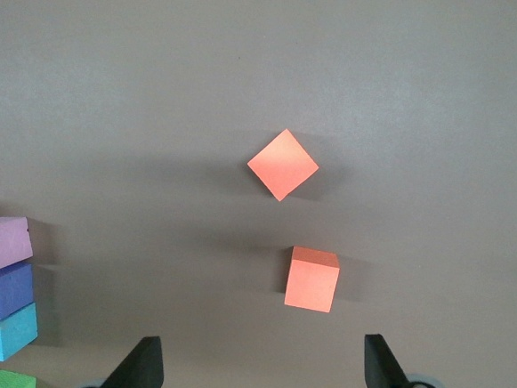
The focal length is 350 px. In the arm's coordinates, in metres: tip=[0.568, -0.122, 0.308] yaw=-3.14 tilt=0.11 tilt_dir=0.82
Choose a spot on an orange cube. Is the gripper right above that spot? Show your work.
Orange cube: at (315, 269)
Where the gripper would land: (294, 213)
Offset right in the image: about 0.029 m
Offset up in the image: about -0.059 m
Image right, in the arm's axes = (cos(yaw), sin(yaw)) = (cos(-3.14), sin(-3.14)) = (-1.000, -0.002)
Image up, in the arm's axes = (-sin(yaw), cos(yaw)) = (0.002, -1.000)
Move = offset right * image right + offset up * image up = 0.029 * (-1.000, -0.002) + (-0.059) * (0.002, -1.000) = (-0.029, 0.059) m
Target = tip + move = (0.568, -0.122) + (-0.029, 0.059) = (0.539, -0.063) m
Length of the move = sqrt((-0.029)^2 + 0.059^2) = 0.066 m
Lined up (within 0.02 m)? 0.066 >= 0.02, so no
